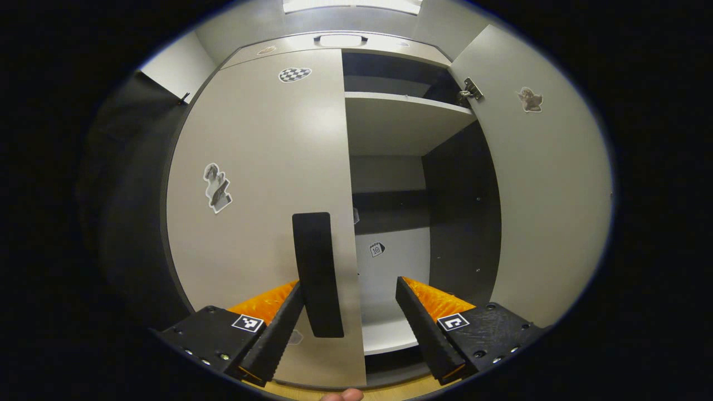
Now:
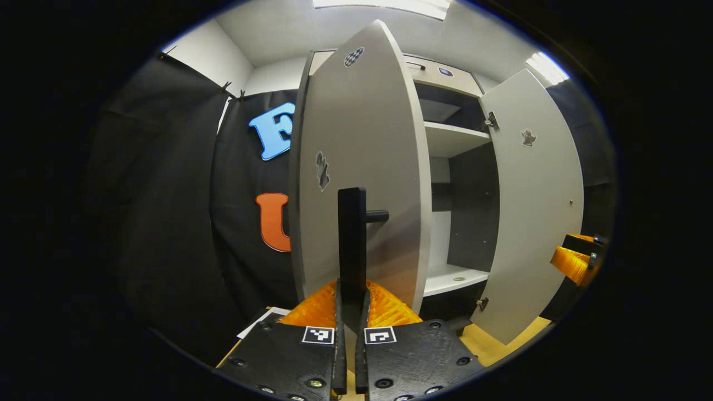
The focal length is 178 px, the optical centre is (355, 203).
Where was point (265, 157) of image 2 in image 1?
hidden
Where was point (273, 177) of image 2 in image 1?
hidden
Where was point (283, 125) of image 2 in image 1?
hidden
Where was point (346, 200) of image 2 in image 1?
moved
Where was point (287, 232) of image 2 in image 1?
hidden
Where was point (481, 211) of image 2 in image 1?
[470, 224]
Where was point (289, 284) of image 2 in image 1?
hidden
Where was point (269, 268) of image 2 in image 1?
hidden
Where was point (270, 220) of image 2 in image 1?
hidden
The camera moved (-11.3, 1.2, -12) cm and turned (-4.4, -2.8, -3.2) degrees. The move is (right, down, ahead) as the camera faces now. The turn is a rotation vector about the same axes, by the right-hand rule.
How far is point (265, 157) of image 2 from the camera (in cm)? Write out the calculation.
Same point in image 1: hidden, so can't triangulate
Estimated depth: about 66.2 cm
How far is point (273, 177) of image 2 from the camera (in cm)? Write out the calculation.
Same point in image 1: hidden, so can't triangulate
Estimated depth: about 67.0 cm
